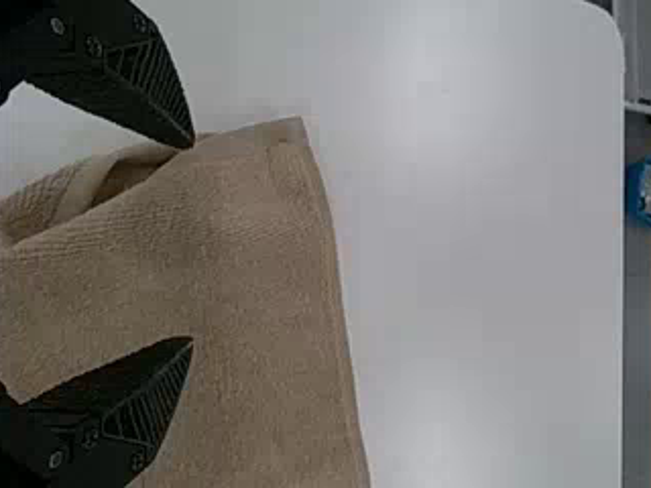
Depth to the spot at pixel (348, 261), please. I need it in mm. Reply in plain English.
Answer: The depth of the spot at pixel (348, 261) is 283 millimeters.
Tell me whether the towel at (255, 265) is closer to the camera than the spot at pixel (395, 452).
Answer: yes
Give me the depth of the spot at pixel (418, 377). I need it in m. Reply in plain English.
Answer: Looking through the camera, the spot at pixel (418, 377) is about 0.305 meters away.
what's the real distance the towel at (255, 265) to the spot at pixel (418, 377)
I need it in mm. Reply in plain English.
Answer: The towel at (255, 265) and the spot at pixel (418, 377) sit about 144 millimeters from each other.
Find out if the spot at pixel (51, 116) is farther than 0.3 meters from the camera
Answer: no
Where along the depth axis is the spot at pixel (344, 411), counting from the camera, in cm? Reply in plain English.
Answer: The distance from the camera to the spot at pixel (344, 411) is 27.0 centimeters.
